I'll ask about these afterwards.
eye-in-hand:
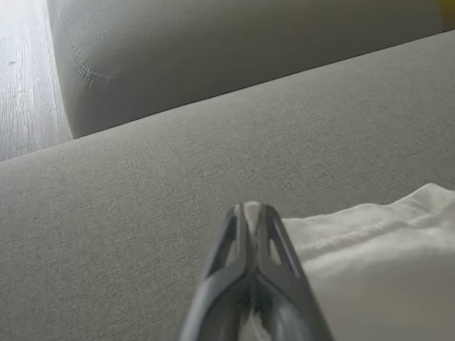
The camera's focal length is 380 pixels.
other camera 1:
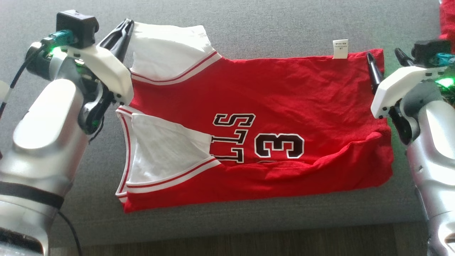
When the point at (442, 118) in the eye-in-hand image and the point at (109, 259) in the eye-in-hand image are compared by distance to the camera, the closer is the point at (109, 259) in the eye-in-hand image.
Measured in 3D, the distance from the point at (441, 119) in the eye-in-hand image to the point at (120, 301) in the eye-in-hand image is 25 cm.
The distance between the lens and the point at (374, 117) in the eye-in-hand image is 28 cm.
